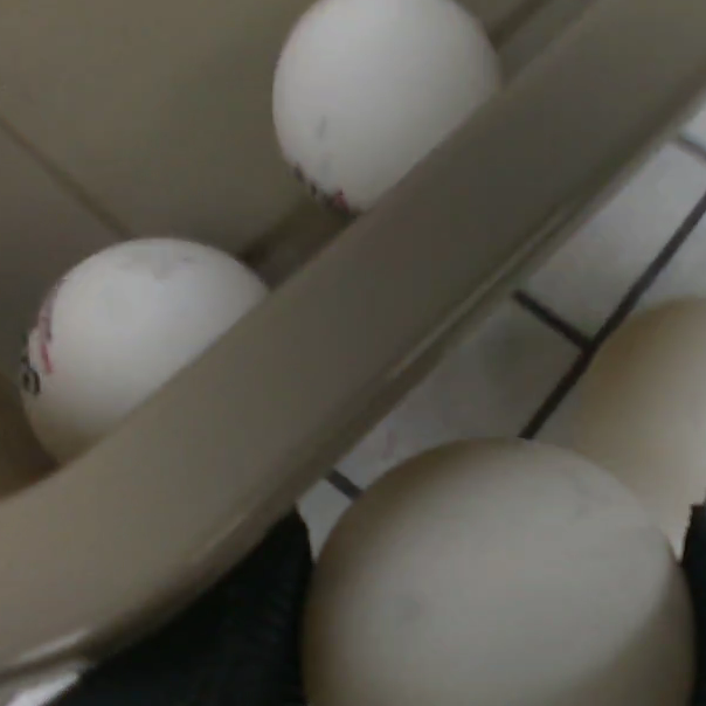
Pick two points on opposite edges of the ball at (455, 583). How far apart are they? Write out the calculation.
True span: about 3.6 cm
Edge pixels: (312, 583), (685, 583)
Span in pixels = 685 - 312 = 373 px
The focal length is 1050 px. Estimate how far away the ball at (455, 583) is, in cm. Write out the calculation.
Distance = focal length * true span / span in pixels = 1050 * 3.6 / 373 = 10.1 cm
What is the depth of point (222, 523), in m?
0.081
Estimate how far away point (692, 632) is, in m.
0.105
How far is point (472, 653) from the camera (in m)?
0.095
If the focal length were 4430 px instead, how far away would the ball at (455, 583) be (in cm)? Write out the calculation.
Distance = focal length * true span / span in pixels = 4430 * 3.6 / 373 = 42.8 cm
